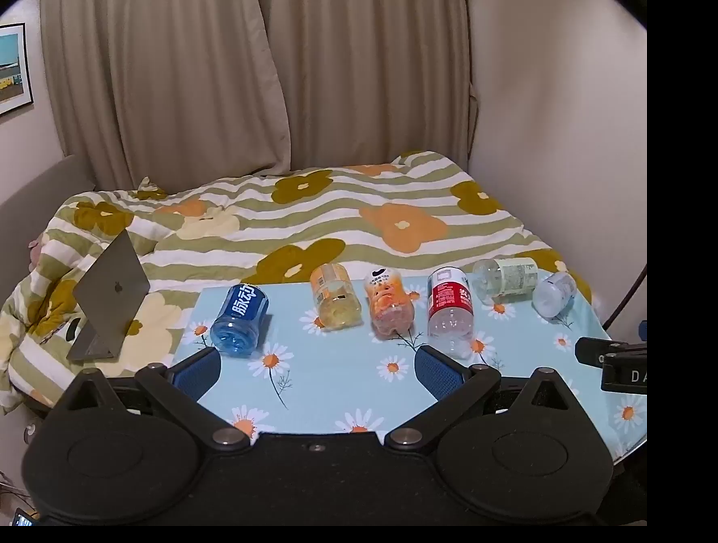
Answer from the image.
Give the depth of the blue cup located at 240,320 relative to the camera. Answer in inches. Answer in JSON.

{"estimate_in": 14.9}

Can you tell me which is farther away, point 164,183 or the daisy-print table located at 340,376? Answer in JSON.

{"estimate": "point 164,183"}

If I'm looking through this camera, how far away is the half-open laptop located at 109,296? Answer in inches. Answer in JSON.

{"estimate_in": 24.8}

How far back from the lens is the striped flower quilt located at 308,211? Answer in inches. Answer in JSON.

{"estimate_in": 41.6}

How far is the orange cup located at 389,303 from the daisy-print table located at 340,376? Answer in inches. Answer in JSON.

{"estimate_in": 4.4}

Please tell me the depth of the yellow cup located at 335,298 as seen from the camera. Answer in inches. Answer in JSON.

{"estimate_in": 15.7}

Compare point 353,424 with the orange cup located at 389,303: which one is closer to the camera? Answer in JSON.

{"estimate": "point 353,424"}

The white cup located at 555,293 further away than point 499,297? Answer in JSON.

{"estimate": false}

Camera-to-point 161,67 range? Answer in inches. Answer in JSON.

{"estimate_in": 41.2}

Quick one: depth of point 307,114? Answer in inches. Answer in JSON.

{"estimate_in": 52.3}

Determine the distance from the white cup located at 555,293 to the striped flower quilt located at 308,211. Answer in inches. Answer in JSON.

{"estimate_in": 33.3}

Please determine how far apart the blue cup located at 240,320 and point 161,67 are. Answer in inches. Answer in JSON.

{"estimate_in": 56.6}

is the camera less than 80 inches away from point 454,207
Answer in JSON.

{"estimate": true}

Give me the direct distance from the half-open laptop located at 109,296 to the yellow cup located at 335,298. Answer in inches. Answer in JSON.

{"estimate_in": 23.3}

